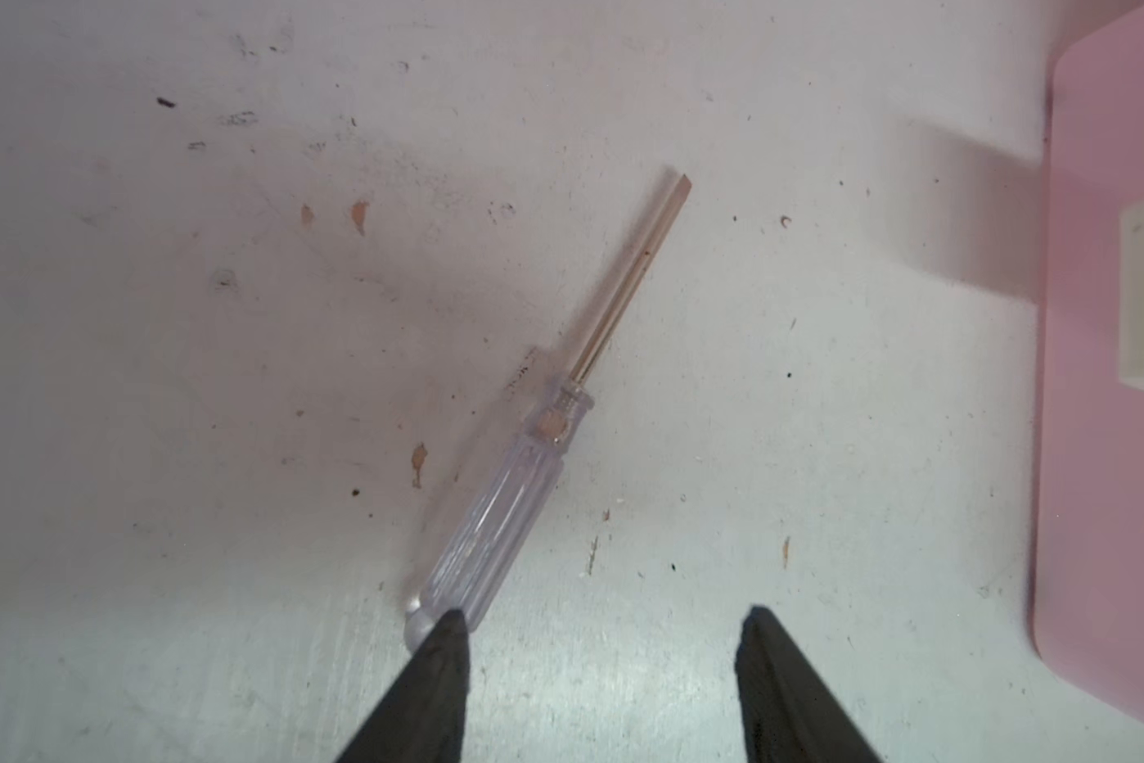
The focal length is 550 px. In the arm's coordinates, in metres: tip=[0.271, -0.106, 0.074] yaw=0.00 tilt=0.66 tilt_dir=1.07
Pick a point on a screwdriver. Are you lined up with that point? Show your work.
Screwdriver: pixel (466, 576)
Going straight down, the gripper lands at: (515, 552)
Offset right in the picture ≈ -0.014 m
Offset up in the picture ≈ -0.005 m
Picture right, in the arm's axes = (cos(yaw), sin(yaw)) = (cos(0.00), sin(0.00)) = (1.000, 0.000)
Picture up, in the arm's axes = (-sin(yaw), cos(yaw)) = (0.000, 1.000)
Move = offset right · picture right + offset up · picture up = -0.014 · (1.000, 0.000) + (-0.005) · (0.000, 1.000) = (-0.014, -0.005) m
Goal = tip + move = (0.271, -0.106) + (-0.014, -0.005) = (0.257, -0.111) m
Distance to move = √((-0.014)² + (-0.005)²) = 0.015 m
Lined up (within 0.02 m)? 0.015 < 0.02, so yes
